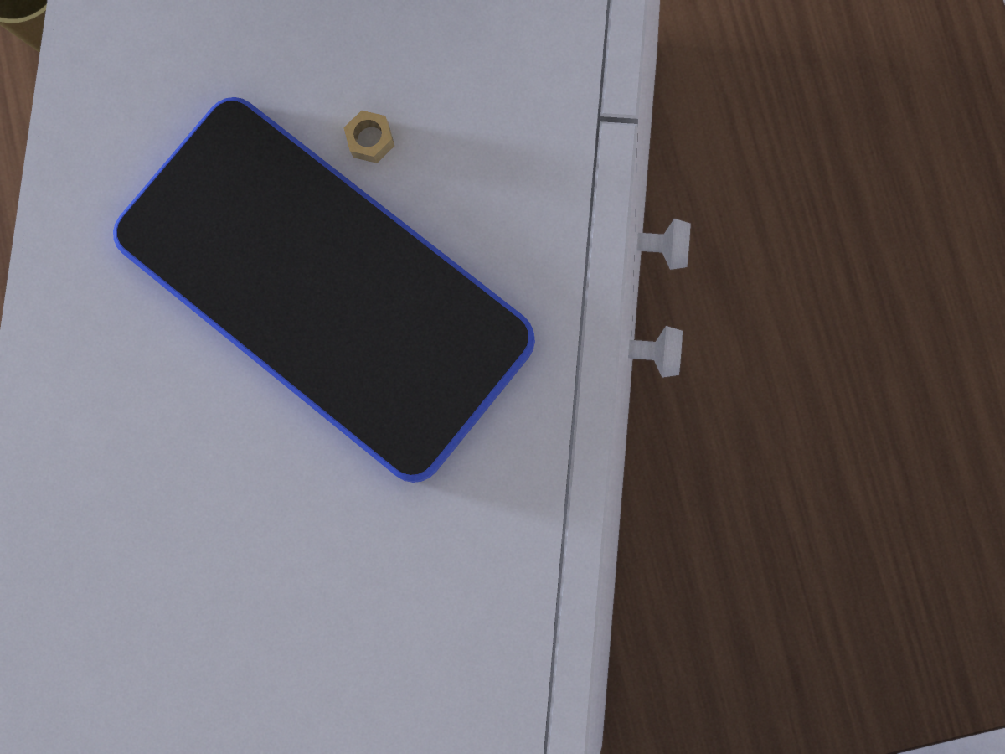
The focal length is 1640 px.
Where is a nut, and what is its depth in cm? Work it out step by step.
Pixel: (362, 124)
Opposite edges: (362, 110), (376, 162)
Apparent size = sqrt((376 - 362)^2 + (162 - 110)^2) = 54 px
Actual size: about 2.0 cm
Depth = focal length * actual size / apparent size = 1640 * 2.0 / 54 = 60.7 cm
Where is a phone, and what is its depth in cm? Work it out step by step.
Pixel: (325, 288)
Opposite edges: (168, 159), (482, 414)
Apparent size = sqrt((482 - 168)^2 + (414 - 159)^2) = 405 px
Actual size: about 15.1 cm
Depth = focal length * actual size / apparent size = 1640 * 15.1 / 405 = 61.1 cm
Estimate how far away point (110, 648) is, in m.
0.59
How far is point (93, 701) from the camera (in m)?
0.58
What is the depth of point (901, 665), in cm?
113.7
